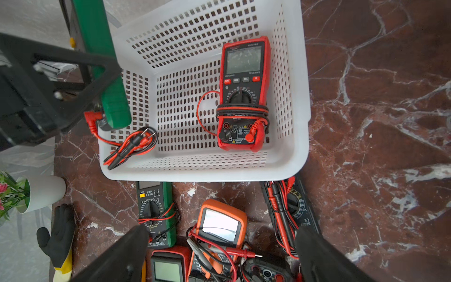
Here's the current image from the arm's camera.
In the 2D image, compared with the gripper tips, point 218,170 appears higher.
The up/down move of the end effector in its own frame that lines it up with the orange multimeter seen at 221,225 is 145 millimetres down.
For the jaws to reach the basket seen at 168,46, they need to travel 109 millimetres left, 106 millimetres up and 306 millimetres forward.
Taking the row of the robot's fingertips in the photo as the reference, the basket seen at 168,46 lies above it.
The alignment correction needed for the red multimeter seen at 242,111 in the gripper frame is 30 millimetres right and 21 millimetres up.
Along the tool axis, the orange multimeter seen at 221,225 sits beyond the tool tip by 114 millimetres.
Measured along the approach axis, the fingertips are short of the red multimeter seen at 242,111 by 168 millimetres.
